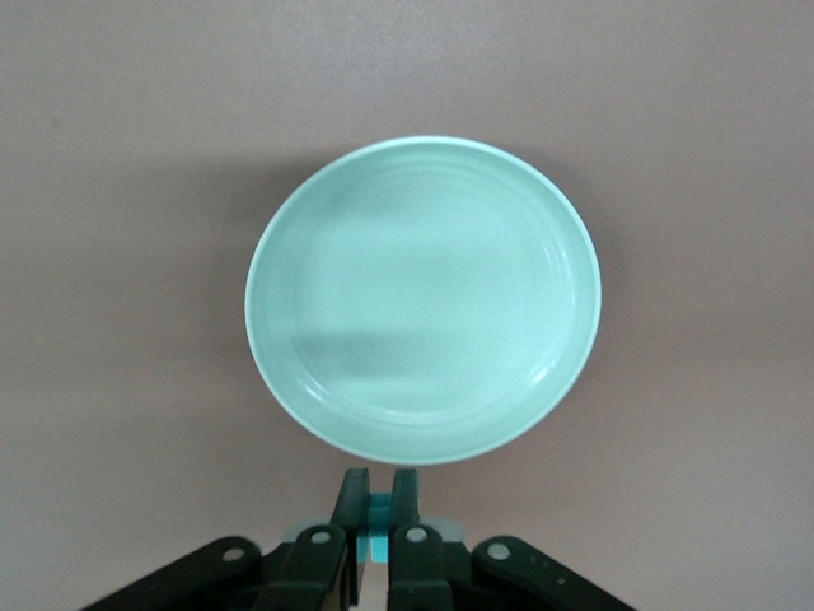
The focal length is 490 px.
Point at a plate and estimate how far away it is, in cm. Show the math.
Position in the image: (425, 292)
Edges: (246, 300), (599, 300)
Span in the image = 599 - 246 = 353 px
Physical span: about 19.6 cm
Depth = focal length * physical span / span in the image = 490 * 19.6 / 353 = 27.2 cm
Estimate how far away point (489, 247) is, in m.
0.286
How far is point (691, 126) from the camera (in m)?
0.271
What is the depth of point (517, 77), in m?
0.254
